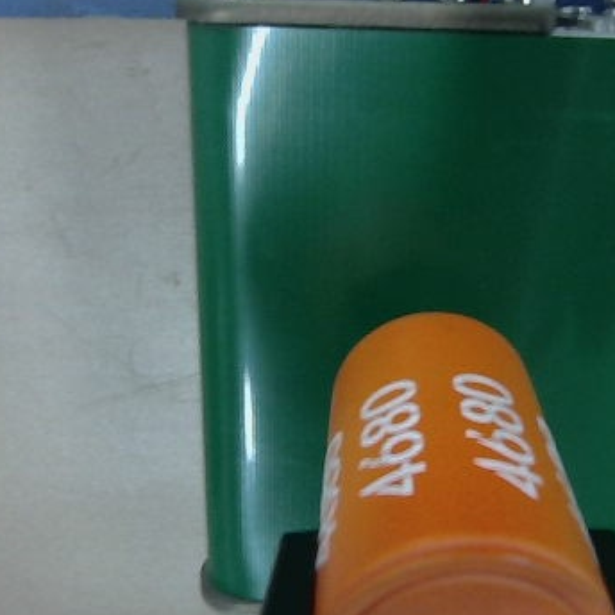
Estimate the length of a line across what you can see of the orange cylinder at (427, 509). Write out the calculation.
True size ~ 4.2 cm
Edges: (322, 509), (576, 509)
Size in the image = 576 - 322 = 254 px
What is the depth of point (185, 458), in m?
0.291
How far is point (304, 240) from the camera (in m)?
0.191
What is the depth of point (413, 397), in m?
0.151
